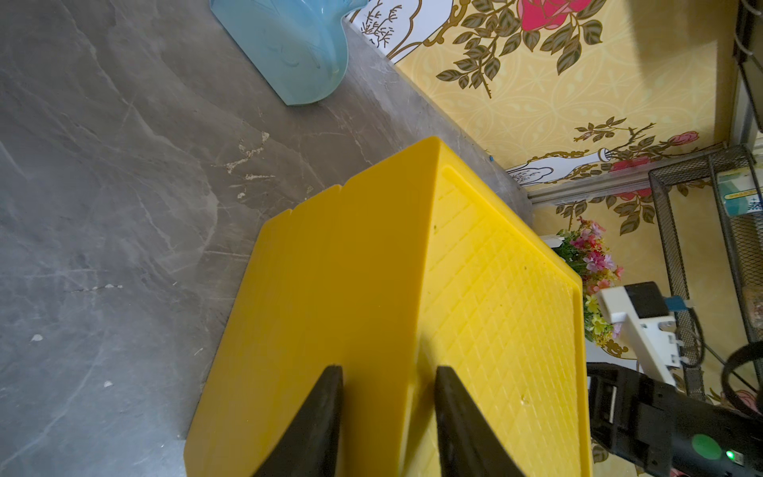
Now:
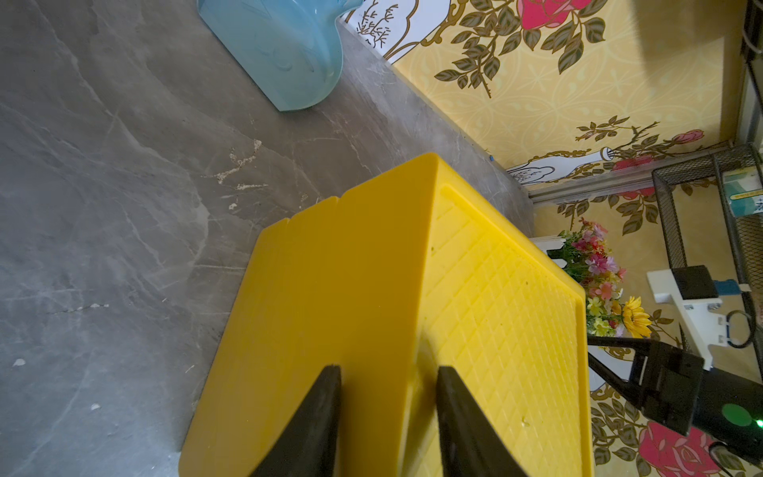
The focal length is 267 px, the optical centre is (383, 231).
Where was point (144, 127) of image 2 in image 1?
[158, 116]
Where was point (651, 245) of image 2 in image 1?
[648, 245]
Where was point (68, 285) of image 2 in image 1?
[84, 265]
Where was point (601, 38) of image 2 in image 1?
[598, 40]
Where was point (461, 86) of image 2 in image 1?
[462, 86]
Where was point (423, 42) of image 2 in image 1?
[426, 42]
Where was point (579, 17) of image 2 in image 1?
[578, 19]
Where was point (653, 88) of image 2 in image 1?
[649, 89]
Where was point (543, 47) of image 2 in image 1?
[542, 48]
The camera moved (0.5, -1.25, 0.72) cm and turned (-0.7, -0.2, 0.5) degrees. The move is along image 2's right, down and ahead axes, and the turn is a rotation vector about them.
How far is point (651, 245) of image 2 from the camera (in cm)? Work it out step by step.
Same point in image 1: (648, 245)
Lens distortion: small
Without the rotation = (648, 245) rotated by (0.7, 0.2, -0.5) degrees = (650, 239)
Disparity in y = 239 - 245 = -6 px, too small to triangulate
Estimated depth ~ 58.5 cm
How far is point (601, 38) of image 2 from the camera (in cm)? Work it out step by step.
Same point in image 1: (598, 40)
Lens distortion: small, but non-square pixels can throw off triangulation
Estimated depth ~ 36.7 cm
